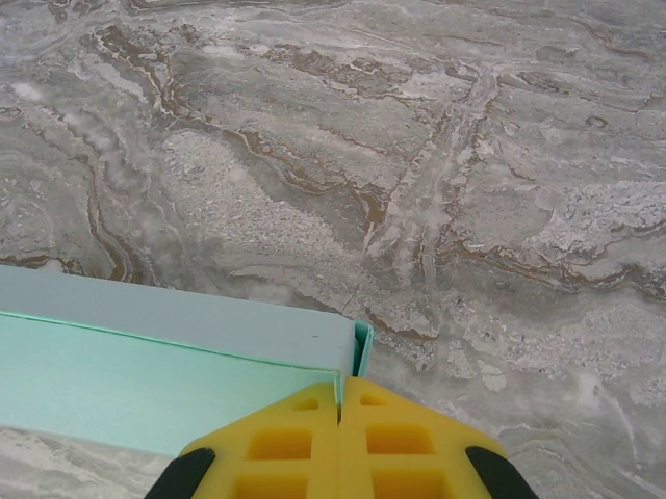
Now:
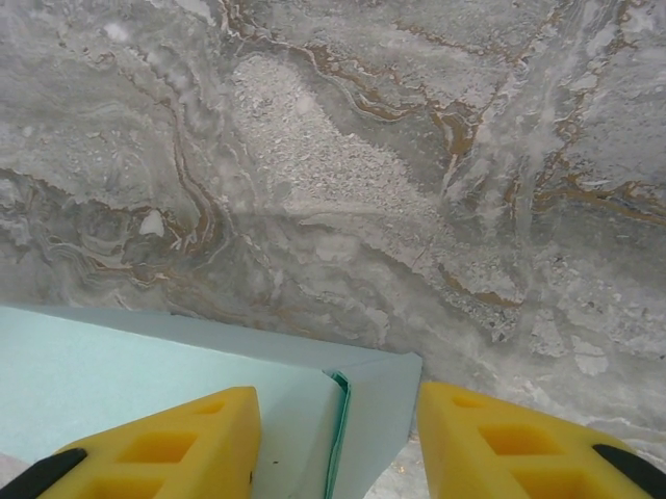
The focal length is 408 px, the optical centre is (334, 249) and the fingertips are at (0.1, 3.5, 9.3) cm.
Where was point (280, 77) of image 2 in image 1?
[213, 151]
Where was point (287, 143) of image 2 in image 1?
[219, 205]
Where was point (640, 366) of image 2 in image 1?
[528, 379]
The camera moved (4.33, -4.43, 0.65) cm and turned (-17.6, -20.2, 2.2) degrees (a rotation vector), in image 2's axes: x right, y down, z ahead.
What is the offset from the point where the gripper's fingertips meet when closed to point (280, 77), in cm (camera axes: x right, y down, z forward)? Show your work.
Match in image 1: (213, 151)
Lens distortion: small
Corrected for the turn = (213, 151) rotated by (17.6, 20.2, -2.2) degrees = (349, 13)
Disparity in x = 349 - 280 = 69 px
Pixels from centre = 349 - 334 = 15 px
Depth = (focal length × move right - pixels from centre × move ahead) / disparity = (408 × 4.33 - 15 × 0.65) / 69 = (1766.64 - 9.75) / 69 = 1756.89 / 69 = 25.5 cm
Right of the camera ≈ -3.4 cm
Down from the camera ≈ -10.9 cm
Offset = (right, down, depth) - fingertips = (-3.4, -10.9, 25.5) - (0.1, 3.5, 9.3) = (-3.5, -14.4, 16.2) cm
Is that point where the fingertips would close? no
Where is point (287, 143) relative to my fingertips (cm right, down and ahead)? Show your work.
Match in image 1: (219, 205)
Lens distortion: small
Corrected for the turn = (219, 205) rotated by (17.6, 20.2, -2.2) degrees = (359, 75)
Disparity in x = 359 - 287 = 72 px
Pixels from centre = 359 - 334 = 25 px
Depth = (focal length × move right - pixels from centre × move ahead) / disparity = (408 × 4.33 - 25 × 0.65) / 72 = (1766.64 - 16.25) / 72 = 1750.39 / 72 = 24.3 cm
Right of the camera = (x - centre x) × depth / focal length = (287 - 334) × 24.3 / 408 = -2.8 cm
Down from the camera = (y - centre y) × depth / focal length = (143 - 249) × 24.3 / 408 = -6.3 cm
Offset = (right, down, depth) - fingertips = (-2.8, -6.3, 24.3) - (0.1, 3.5, 9.3) = (-2.9, -9.8, 15.0) cm
Is that point where the fingertips would close? no
